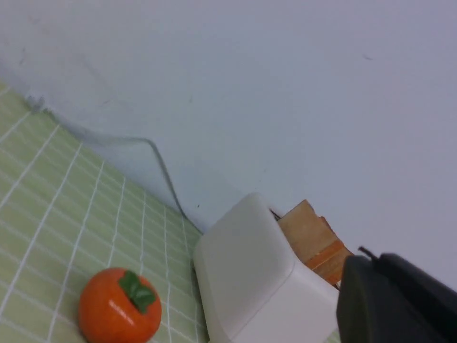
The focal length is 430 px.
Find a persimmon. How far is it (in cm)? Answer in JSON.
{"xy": [120, 305], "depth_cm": 40.1}
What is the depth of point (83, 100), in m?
0.779
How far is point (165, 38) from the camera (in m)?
0.755
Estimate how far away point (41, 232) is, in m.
0.488
